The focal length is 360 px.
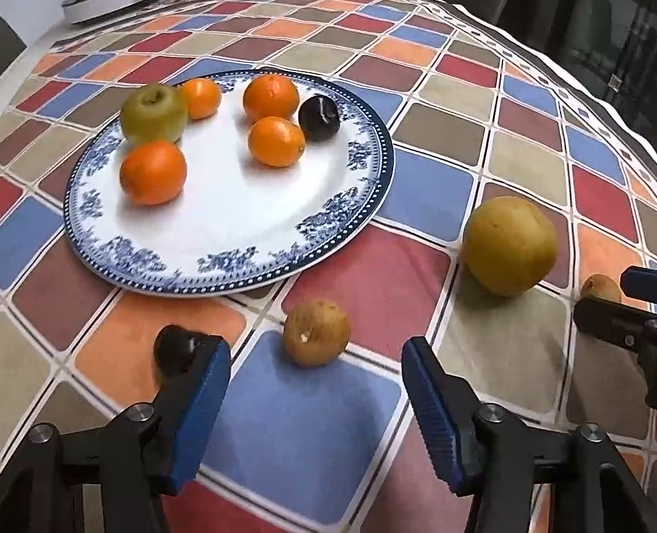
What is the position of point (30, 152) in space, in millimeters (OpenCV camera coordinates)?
(-272, -102, 235)

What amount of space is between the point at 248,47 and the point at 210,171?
222 millimetres

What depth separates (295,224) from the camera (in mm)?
183

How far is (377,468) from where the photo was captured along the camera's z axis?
126 mm

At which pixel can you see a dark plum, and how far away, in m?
[174,349], 0.129 m

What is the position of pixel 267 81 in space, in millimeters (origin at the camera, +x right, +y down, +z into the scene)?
(-41, -127, 222)

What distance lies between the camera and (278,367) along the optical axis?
0.149 m

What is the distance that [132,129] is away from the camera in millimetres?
193

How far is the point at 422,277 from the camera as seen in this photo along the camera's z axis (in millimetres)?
177

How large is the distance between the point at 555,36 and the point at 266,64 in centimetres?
139.9

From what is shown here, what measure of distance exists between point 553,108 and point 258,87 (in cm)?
30.6

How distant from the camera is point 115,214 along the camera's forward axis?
0.184 metres

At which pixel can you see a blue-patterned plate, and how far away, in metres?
[226,264], 0.164 metres

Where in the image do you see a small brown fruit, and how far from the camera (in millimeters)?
(317, 331), 135 millimeters

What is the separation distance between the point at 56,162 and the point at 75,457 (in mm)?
265

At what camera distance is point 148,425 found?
71 millimetres

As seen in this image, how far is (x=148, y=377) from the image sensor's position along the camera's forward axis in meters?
0.141

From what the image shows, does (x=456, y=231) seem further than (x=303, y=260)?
Yes

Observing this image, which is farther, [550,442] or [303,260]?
[303,260]
